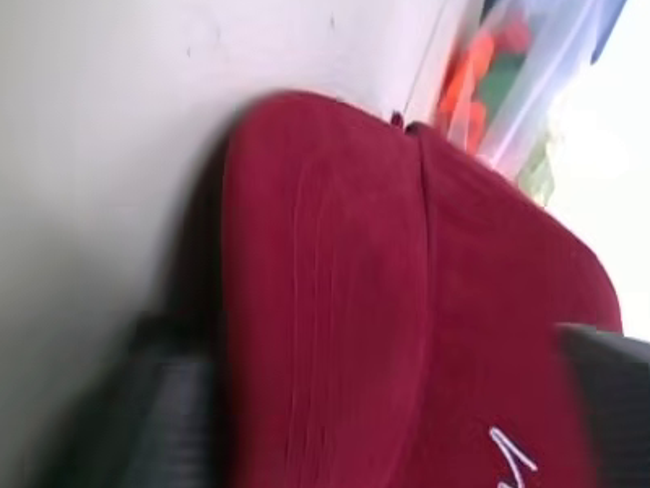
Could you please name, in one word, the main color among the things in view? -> Maroon
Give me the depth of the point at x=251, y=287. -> Depth: 8.5 centimetres.
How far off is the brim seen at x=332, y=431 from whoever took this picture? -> Its depth is about 9.0 centimetres.
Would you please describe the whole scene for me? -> A dark red fabric item that looks like a cap, with curved stitching lines and a bit of white marking, fills much of the view against a pale surface. Dark, blurry gripper fingers appear near the lower left and right edges. In the upper right there is some clear plastic with orange and green things behind or inside it.
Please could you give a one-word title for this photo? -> Cap
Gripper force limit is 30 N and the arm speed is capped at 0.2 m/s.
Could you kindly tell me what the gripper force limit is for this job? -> 30 N
